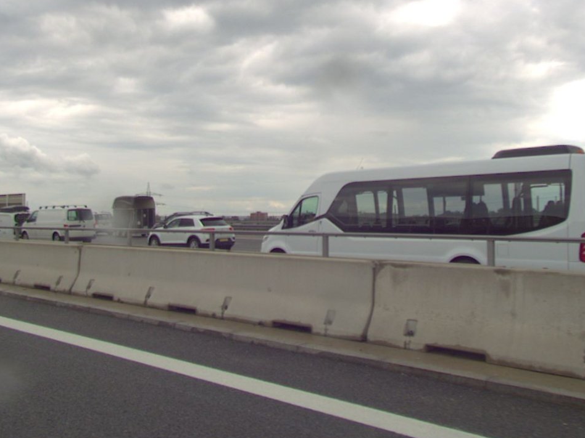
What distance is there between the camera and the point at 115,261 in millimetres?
9691

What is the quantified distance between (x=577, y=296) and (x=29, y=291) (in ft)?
30.4

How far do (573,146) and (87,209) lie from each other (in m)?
25.1

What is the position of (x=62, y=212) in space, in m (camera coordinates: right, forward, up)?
(-11.64, 30.76, 0.30)

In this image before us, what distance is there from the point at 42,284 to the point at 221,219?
1375 cm

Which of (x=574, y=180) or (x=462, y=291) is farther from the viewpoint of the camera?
(x=574, y=180)

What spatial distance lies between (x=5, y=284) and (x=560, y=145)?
10832mm

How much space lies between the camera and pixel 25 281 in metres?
11.3

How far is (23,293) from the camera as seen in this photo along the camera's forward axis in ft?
37.2

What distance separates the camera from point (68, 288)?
34.2 feet

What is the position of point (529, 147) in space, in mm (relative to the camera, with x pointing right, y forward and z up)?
(4485, 11749, 1325)

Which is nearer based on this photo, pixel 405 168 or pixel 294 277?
pixel 294 277

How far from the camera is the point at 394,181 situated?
13537 millimetres

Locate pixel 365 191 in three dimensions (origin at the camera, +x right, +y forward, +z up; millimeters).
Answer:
(1727, 14804, 649)

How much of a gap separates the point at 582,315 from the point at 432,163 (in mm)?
8055

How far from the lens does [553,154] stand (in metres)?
11.3

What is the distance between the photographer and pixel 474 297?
580cm

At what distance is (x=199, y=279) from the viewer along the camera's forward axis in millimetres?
8315

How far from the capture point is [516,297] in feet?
18.2

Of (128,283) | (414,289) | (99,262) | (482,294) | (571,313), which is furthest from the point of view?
(99,262)

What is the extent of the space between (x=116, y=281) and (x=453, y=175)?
696cm

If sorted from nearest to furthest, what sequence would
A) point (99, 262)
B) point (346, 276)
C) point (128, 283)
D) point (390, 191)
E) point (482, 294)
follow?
point (482, 294)
point (346, 276)
point (128, 283)
point (99, 262)
point (390, 191)

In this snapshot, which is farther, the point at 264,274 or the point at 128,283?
the point at 128,283
